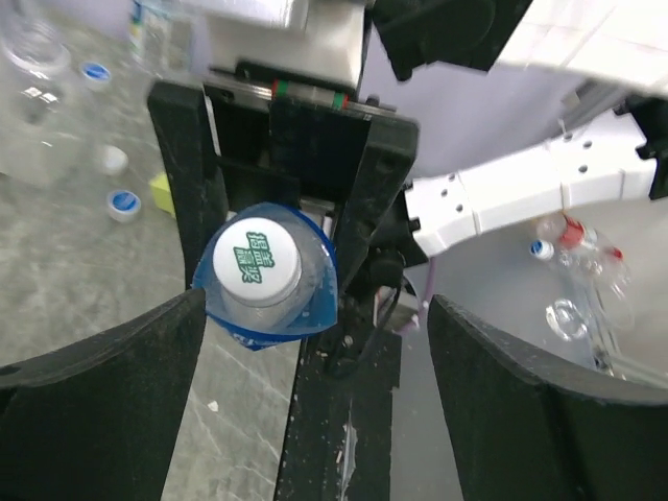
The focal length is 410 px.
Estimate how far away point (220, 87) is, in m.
0.163
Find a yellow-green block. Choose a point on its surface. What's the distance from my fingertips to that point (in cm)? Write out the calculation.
Where the fingertips would meet: pixel (316, 301), depth ≈ 14.9 cm
Yellow-green block: pixel (160, 192), depth ≈ 42.9 cm
Forward = object depth − fingertip depth = 42.9 − 14.9 = 28.0 cm
Right of the fingertips ≈ -17.6 cm
Down from the fingertips ≈ -8.1 cm
Total distance = √(forward² + right² + down²) = √(28.0² + (-17.6)² + (-8.1)²) = 34.0 cm
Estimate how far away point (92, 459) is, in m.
0.080
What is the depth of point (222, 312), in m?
0.172
